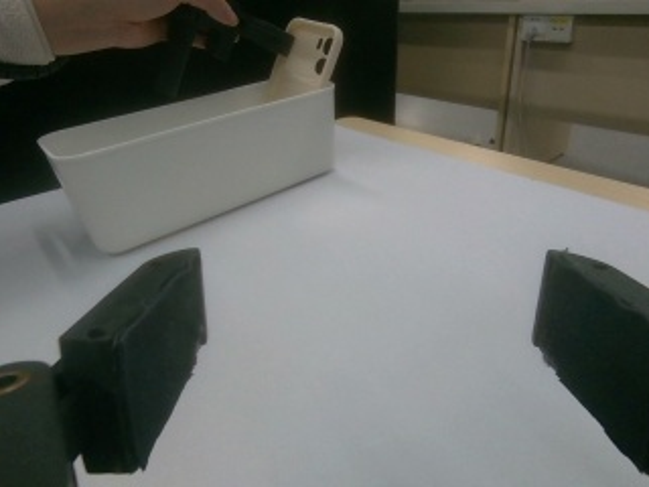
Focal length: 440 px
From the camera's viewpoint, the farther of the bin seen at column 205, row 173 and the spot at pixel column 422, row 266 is the bin seen at column 205, row 173.
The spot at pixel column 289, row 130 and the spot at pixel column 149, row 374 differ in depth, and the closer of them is the spot at pixel column 149, row 374.
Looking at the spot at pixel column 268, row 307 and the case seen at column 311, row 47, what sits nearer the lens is the spot at pixel column 268, row 307.
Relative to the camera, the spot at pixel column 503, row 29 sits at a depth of 158 cm.
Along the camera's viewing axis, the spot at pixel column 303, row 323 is 29 cm out.
